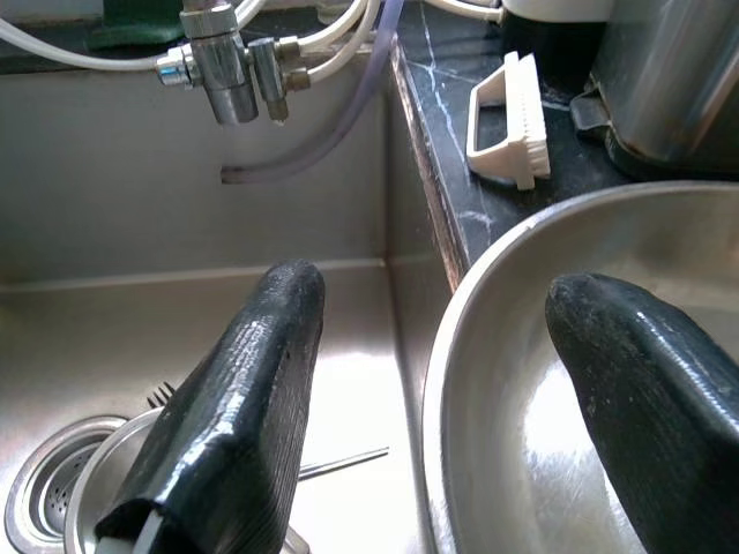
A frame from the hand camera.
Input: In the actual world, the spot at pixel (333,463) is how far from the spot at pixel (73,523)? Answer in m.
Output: 0.171
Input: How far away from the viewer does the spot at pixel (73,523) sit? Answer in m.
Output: 0.291
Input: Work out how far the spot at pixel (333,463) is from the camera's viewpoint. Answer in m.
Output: 0.348
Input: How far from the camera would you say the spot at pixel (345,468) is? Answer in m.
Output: 0.345
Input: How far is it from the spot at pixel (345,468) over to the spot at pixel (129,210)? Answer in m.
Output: 0.293
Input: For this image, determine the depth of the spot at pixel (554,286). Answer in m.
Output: 0.100
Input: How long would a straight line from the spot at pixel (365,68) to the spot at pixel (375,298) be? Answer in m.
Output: 0.207
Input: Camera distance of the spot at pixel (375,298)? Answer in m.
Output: 0.448
